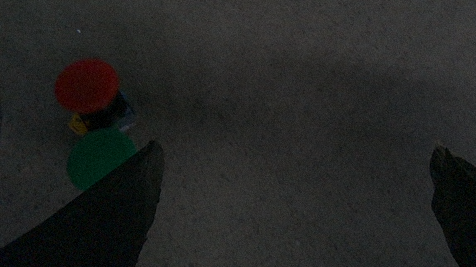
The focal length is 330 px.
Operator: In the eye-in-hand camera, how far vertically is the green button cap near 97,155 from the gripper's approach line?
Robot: 51mm down
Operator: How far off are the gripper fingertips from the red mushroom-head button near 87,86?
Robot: 138mm
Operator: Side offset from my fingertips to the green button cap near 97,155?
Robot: 98mm to the left
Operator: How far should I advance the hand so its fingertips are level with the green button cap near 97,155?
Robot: 56mm
